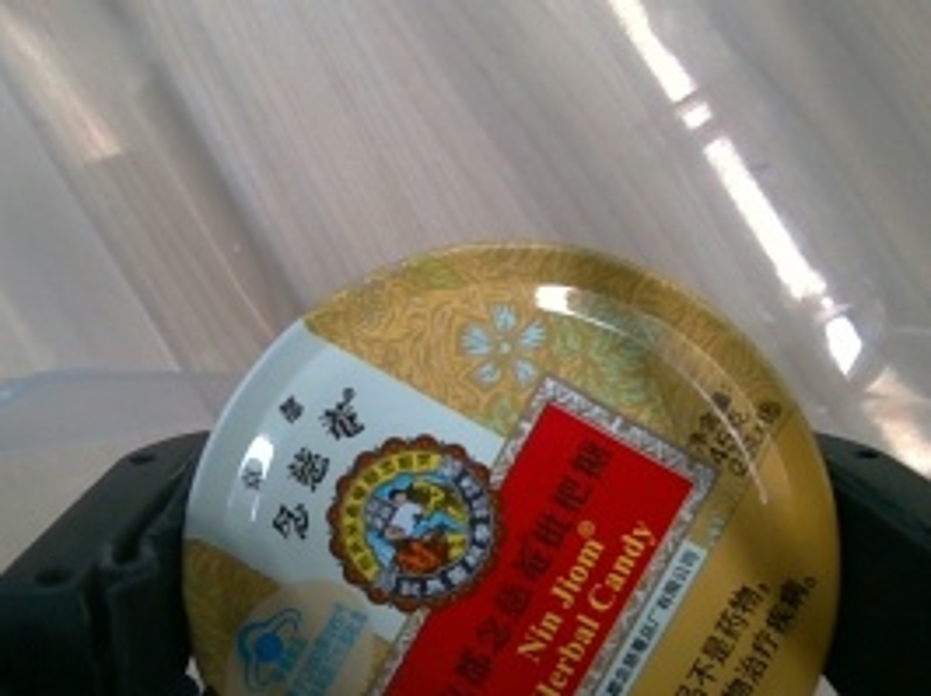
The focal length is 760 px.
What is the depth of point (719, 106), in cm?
15.6
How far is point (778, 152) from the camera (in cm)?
15.6
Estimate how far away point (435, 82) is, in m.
0.159
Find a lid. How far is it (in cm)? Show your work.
Pixel: (509, 554)
Endpoints: (187, 540), (834, 540)
Span in the image = 834 - 187 = 647 px
True span ≈ 6.3 cm
Distance from the camera = focal length · true span / span in the image = 760 · 6.3 / 647 = 7.4 cm
